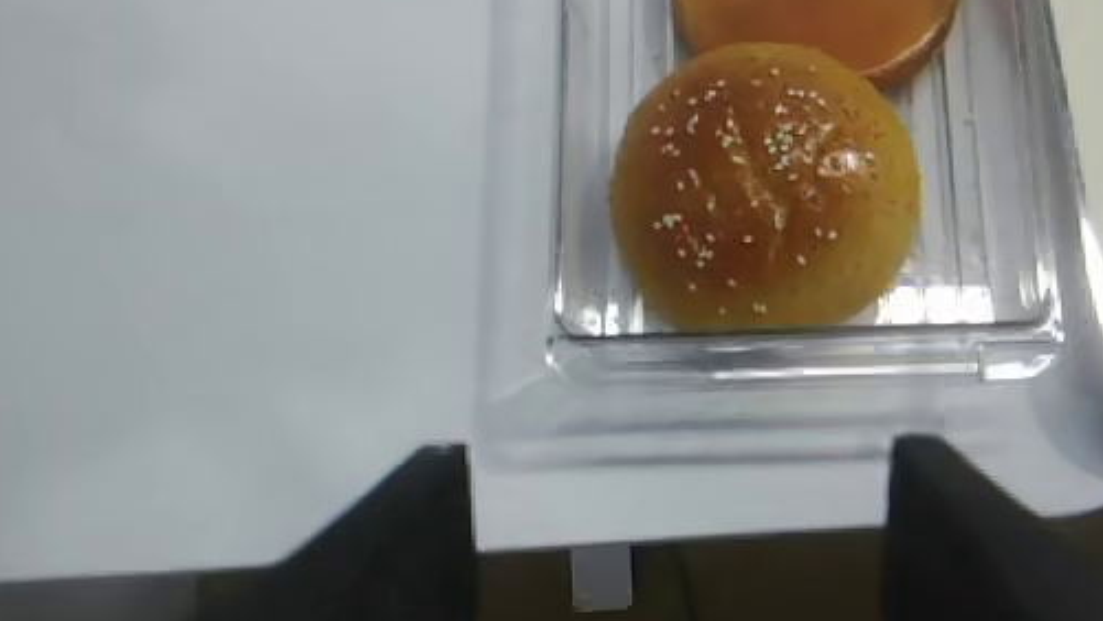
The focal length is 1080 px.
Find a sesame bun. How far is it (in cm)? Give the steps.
Pixel: (767, 188)
Edge pixels: (613, 187), (919, 187)
Span in the image = 919 − 613 = 306 px
True span ≈ 8.9 cm
Depth = focal length × true span ÷ span in the image = 1080 × 8.9 ÷ 306 = 31.4 cm
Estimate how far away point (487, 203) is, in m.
0.359
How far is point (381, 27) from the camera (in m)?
0.384
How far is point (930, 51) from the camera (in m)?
0.341
